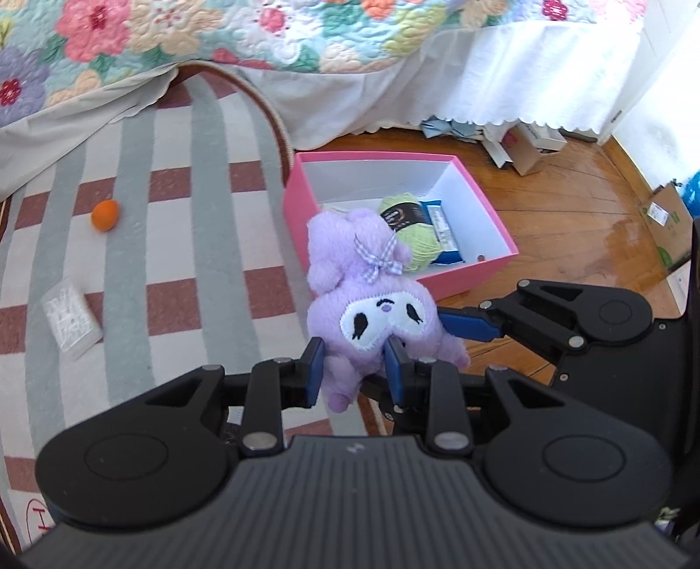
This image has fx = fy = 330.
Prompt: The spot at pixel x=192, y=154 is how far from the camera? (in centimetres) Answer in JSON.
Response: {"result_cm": 47.4}

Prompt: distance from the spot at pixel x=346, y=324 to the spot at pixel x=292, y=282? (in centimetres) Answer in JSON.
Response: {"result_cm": 27.4}

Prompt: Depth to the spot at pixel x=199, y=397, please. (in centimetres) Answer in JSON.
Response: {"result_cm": 7.4}

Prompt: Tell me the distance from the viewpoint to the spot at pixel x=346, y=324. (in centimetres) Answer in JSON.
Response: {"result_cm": 16.1}

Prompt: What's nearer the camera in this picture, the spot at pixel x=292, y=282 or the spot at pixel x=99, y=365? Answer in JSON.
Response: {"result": "spot at pixel x=99, y=365"}

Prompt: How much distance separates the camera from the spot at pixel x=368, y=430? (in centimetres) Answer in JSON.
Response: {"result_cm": 35.6}

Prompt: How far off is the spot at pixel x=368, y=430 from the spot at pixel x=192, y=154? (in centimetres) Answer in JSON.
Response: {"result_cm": 49.3}

